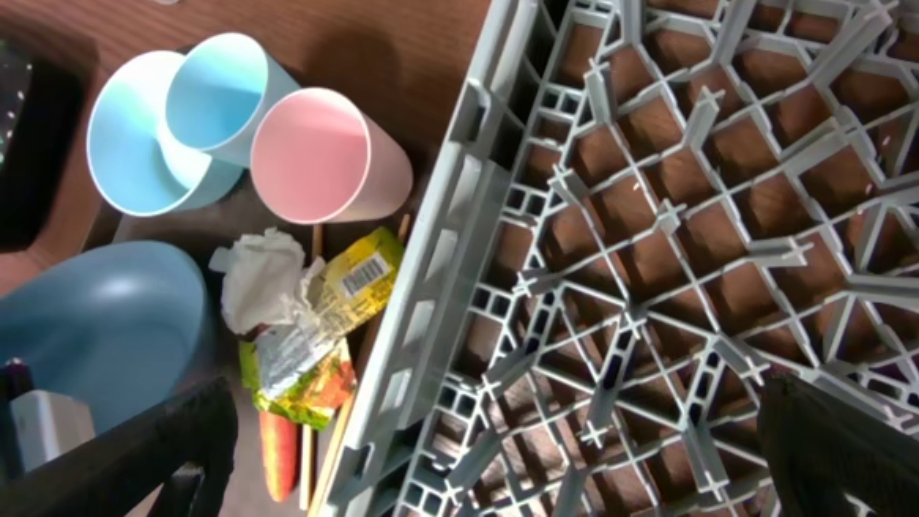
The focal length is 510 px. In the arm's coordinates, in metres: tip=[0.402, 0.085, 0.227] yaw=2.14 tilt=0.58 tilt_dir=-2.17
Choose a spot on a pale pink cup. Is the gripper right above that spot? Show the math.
Pale pink cup: at (331, 167)
Going straight down, the gripper lands at: (592, 325)
Gap right in the image ≈ -0.161 m
Gap up in the image ≈ 0.097 m
Image right, in the arm's axes = (cos(yaw), sin(yaw)) = (cos(2.14), sin(2.14)) = (-0.539, 0.842)
Image up, in the arm's axes = (-sin(yaw), cos(yaw)) = (-0.842, -0.539)
Move = gap right × image right + gap up × image up = -0.161 × (-0.539, 0.842) + 0.097 × (-0.842, -0.539) = (0.005, -0.188) m
Target = tip + move = (0.402, 0.085) + (0.005, -0.188) = (0.407, -0.103) m
Length of the move = √(0.005² + (-0.188)²) = 0.188 m
Lined up (within 0.02 m)? 0.188 ≥ 0.02, so no
